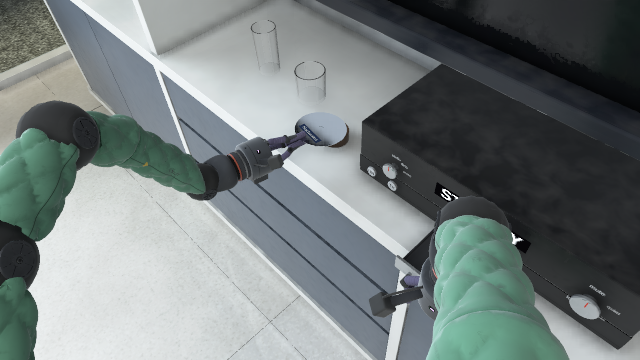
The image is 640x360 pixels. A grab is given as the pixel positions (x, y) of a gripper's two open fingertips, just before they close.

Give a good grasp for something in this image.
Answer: [[249, 39], [280, 35]]

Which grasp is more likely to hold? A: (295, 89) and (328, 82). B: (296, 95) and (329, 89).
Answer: A

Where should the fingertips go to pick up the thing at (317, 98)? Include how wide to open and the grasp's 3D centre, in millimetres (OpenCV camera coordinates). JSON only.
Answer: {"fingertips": [[295, 88], [328, 84]], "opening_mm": 86, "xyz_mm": [-21, -242, 1229]}

